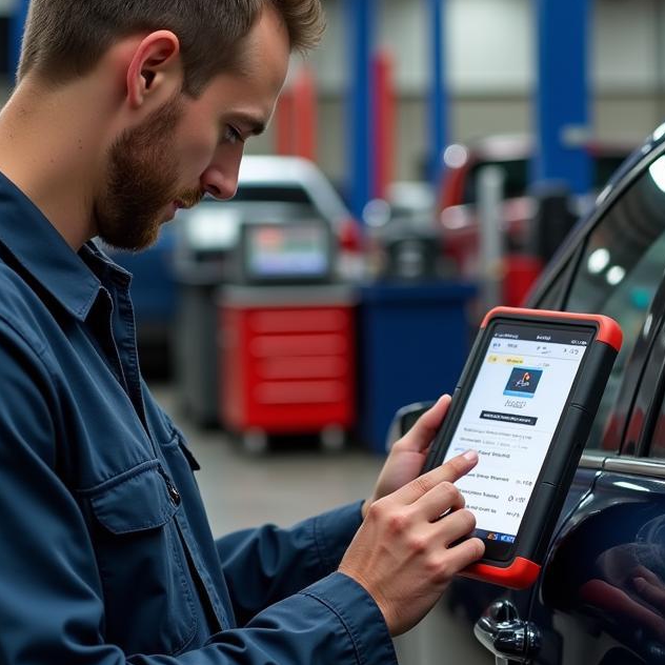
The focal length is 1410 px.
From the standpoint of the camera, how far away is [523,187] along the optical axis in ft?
35.4

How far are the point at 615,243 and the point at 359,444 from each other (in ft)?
23.0

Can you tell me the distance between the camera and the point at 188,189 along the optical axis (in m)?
1.38

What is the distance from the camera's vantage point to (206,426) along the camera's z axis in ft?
32.2

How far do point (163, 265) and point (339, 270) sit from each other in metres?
3.06

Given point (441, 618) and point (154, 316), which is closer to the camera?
point (441, 618)

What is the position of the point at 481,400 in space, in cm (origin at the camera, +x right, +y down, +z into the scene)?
(17, 8, 164)

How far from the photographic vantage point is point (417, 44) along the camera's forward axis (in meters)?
24.6

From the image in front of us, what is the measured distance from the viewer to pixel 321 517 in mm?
1821

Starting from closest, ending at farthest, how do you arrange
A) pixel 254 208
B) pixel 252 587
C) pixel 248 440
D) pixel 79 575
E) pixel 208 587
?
pixel 79 575, pixel 208 587, pixel 252 587, pixel 248 440, pixel 254 208

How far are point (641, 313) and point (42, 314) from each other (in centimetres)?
136

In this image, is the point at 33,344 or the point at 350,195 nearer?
the point at 33,344

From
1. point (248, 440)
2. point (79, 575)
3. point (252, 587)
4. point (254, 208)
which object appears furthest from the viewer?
point (254, 208)

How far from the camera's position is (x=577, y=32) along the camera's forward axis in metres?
8.62

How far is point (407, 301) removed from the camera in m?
8.41

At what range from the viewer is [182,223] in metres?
11.6

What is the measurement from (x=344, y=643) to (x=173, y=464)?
13.7 inches

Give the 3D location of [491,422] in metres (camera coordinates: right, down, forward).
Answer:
(0.18, 0.10, 1.59)

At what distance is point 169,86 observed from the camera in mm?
1312

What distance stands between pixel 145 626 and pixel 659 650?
49 centimetres

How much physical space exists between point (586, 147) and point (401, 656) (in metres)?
6.34

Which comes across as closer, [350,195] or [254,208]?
[254,208]

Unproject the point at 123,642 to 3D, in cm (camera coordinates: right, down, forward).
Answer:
(-19, 28, 129)
